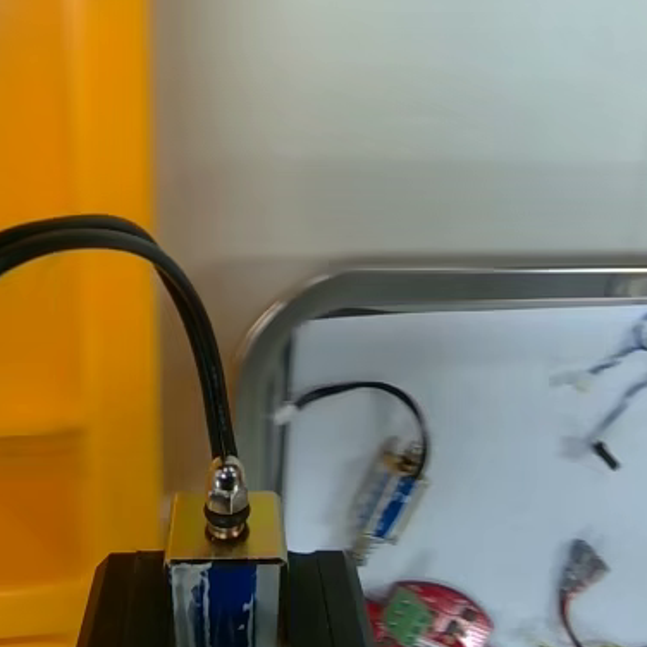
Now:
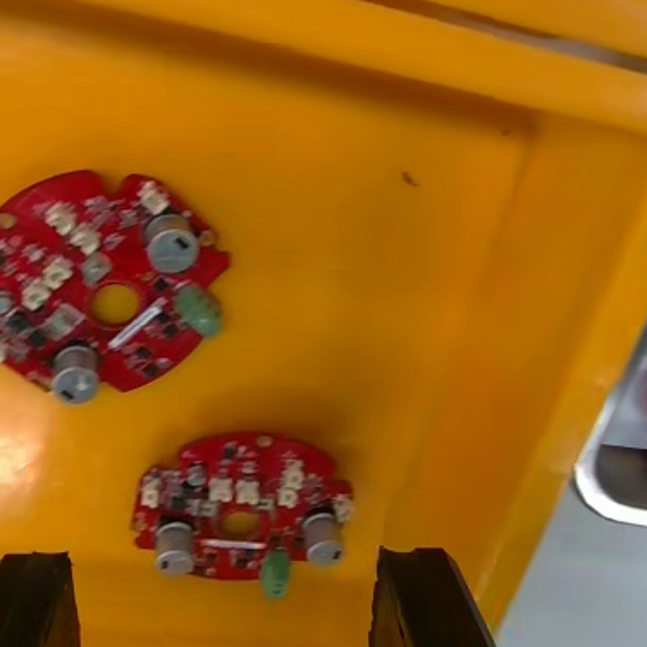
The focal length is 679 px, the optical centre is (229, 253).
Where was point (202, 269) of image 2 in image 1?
out of view
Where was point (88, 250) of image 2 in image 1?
out of view
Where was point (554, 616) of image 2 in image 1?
out of view
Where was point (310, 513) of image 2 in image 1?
out of view
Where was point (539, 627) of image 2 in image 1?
out of view
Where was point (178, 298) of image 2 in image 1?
out of view
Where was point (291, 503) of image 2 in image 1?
out of view
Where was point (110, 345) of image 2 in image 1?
out of view
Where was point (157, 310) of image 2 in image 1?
out of view
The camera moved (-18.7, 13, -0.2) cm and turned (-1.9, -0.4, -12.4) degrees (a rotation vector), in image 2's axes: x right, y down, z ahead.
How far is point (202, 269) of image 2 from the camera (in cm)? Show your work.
Same point in image 1: out of view, so can't triangulate
Estimated depth ≈ 25.1 cm
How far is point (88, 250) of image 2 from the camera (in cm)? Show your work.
Same point in image 1: out of view, so can't triangulate
Estimated depth ≈ 23.1 cm
